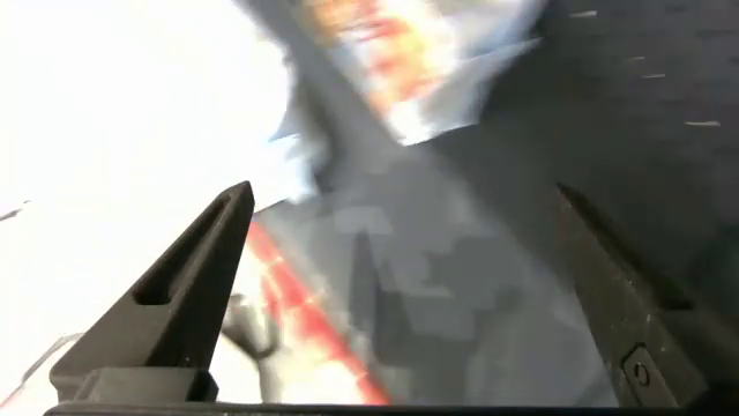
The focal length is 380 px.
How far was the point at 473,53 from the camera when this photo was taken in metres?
0.201

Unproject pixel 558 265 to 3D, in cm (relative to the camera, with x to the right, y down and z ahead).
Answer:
(14.1, 4.2, 27.6)

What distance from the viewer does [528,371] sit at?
0.250m

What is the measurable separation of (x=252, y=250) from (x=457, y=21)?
197 mm

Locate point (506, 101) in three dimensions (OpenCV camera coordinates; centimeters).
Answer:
(11.5, -8.8, 30.9)

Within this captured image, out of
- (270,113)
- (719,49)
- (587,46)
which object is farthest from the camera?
(587,46)

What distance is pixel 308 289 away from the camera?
25.9cm

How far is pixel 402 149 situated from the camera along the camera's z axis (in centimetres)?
29.0

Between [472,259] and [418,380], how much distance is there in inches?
3.54

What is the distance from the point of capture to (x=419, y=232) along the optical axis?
0.273 metres

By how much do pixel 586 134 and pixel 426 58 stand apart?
17.9 centimetres

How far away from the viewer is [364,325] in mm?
250

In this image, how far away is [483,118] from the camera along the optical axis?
0.304 m

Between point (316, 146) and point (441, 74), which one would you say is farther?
point (316, 146)

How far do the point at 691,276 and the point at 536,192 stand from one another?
0.131m

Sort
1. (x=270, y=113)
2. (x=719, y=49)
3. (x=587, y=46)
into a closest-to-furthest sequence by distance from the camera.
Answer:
(x=270, y=113)
(x=719, y=49)
(x=587, y=46)

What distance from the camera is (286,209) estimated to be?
27.3 centimetres

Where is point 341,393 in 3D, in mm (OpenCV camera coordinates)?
(-16, 121, 249)

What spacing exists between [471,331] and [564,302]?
73 mm

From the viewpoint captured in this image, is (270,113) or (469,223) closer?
(270,113)

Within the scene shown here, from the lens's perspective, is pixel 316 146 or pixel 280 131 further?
pixel 316 146

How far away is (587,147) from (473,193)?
0.107 metres

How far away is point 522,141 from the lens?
0.301 m
